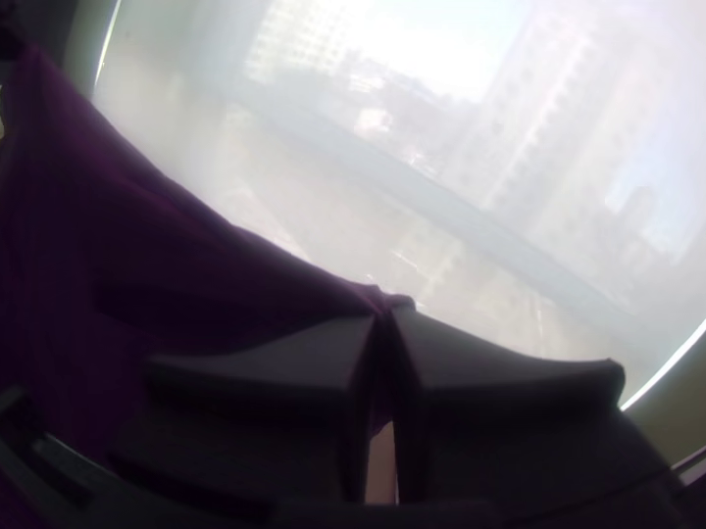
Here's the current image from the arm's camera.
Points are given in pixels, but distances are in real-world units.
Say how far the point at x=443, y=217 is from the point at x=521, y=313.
24.3 cm.
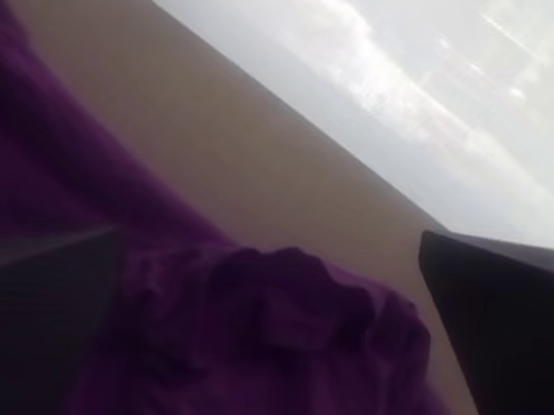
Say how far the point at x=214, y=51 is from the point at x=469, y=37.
29.6 cm.
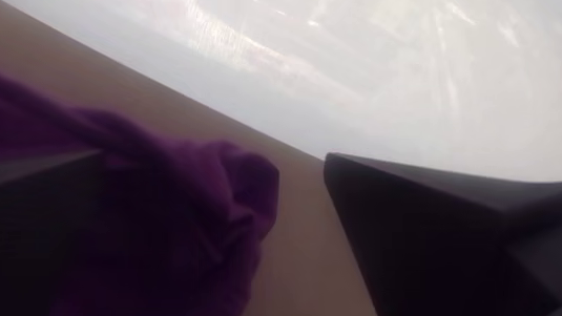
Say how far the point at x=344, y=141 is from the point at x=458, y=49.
22.4 cm.
